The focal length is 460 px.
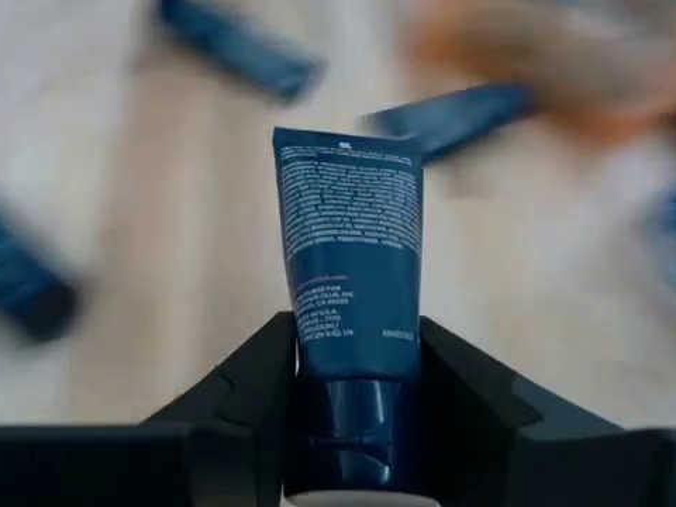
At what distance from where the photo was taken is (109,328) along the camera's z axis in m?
0.172

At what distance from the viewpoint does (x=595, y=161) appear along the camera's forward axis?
12.66 inches

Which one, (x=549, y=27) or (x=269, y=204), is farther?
(x=549, y=27)

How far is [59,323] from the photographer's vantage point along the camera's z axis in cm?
15.5

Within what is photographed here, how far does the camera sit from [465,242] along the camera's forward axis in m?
0.247

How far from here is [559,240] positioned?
0.878 feet

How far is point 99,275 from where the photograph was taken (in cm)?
18.3

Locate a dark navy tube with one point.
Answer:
(347,240)

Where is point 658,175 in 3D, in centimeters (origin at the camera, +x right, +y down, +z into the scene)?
(22.2, -5.4, 33.1)

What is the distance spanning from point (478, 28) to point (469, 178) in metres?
0.118

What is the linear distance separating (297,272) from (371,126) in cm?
21.1

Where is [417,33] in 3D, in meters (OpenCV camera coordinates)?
(0.061, -0.172, 0.362)

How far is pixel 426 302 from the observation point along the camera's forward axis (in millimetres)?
219

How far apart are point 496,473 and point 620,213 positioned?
28.4 centimetres

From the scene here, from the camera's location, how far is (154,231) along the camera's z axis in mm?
202

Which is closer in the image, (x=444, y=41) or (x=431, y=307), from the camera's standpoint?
(x=431, y=307)

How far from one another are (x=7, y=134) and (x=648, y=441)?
0.261 metres

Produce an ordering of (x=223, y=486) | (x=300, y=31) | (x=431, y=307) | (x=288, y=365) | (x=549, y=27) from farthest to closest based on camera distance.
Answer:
(x=300, y=31), (x=549, y=27), (x=431, y=307), (x=288, y=365), (x=223, y=486)
